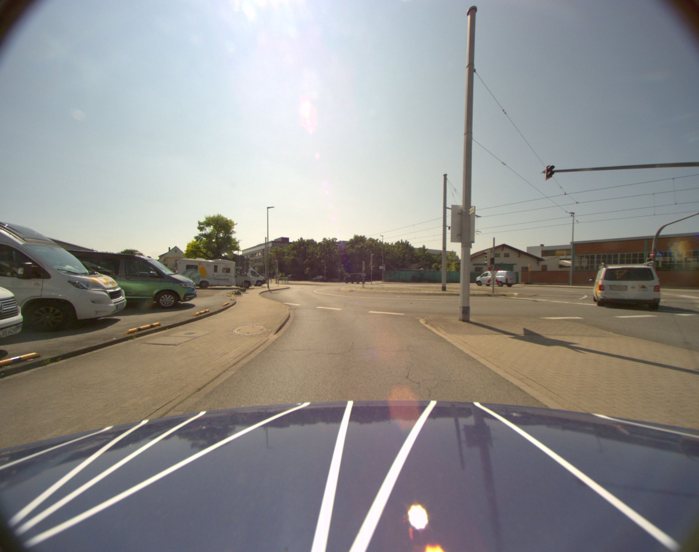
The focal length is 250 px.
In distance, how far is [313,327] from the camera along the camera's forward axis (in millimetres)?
8148

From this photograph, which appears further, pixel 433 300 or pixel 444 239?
pixel 444 239

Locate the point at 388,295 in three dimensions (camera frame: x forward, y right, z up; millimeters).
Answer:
(17652, 2677, -1232)

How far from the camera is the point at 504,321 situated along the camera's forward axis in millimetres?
9586

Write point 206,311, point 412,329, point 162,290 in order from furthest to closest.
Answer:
1. point 206,311
2. point 162,290
3. point 412,329

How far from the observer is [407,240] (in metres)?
74.8

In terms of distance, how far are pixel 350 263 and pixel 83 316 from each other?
62.4 meters

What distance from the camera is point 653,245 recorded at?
27172mm

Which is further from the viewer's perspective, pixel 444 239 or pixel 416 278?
pixel 416 278

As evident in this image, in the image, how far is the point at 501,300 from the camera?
16.9m

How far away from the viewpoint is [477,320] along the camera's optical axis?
9716 mm

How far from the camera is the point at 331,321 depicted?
9.05m

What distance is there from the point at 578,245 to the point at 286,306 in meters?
38.6

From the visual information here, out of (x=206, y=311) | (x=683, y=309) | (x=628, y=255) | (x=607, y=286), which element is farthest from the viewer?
(x=628, y=255)

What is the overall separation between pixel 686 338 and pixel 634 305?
4581mm

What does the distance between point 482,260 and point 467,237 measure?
159ft

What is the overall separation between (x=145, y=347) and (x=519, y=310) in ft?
47.7

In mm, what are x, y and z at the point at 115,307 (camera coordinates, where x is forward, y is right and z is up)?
(6816, -6541, -784)

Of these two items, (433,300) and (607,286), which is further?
(433,300)

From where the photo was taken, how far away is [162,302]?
9.20 metres

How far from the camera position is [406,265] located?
66.5m

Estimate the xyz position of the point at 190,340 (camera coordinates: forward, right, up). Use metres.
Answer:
(6.23, -4.08, -1.56)

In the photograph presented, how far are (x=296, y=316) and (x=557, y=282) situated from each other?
3709cm
